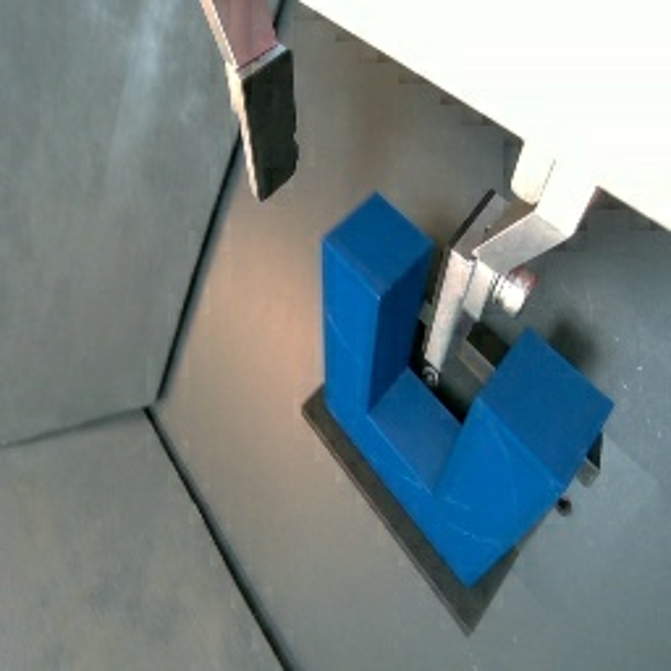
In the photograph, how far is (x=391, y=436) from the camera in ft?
0.619

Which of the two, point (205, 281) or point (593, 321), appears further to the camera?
point (205, 281)

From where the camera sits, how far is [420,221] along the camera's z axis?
0.755 ft

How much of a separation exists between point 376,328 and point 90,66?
0.261 metres

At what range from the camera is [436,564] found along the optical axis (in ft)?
0.647

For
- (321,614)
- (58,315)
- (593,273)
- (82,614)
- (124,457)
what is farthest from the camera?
(124,457)

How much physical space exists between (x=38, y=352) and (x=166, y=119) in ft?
0.637

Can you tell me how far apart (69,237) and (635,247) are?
0.367 meters

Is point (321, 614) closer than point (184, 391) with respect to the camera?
Yes

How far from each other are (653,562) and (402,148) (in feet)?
0.632

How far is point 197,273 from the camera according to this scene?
34.3 centimetres

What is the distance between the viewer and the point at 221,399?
0.333m

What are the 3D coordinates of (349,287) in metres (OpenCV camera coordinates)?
(0.008, -0.013, 0.153)

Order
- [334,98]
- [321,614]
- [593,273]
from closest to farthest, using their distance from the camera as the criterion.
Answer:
[593,273], [334,98], [321,614]

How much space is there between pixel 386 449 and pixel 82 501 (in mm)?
300

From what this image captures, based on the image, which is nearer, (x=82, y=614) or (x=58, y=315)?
(x=82, y=614)

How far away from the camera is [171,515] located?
1.137 ft

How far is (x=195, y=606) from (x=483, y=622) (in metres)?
0.215

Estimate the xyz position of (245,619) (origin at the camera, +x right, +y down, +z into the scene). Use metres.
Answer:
(-0.063, 0.163, 0.310)

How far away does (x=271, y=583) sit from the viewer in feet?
1.013

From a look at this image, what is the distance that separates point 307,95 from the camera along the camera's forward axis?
271 millimetres

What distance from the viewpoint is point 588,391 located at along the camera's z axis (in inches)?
4.92

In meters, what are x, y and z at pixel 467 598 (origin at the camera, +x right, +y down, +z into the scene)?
(0.065, 0.093, 0.190)
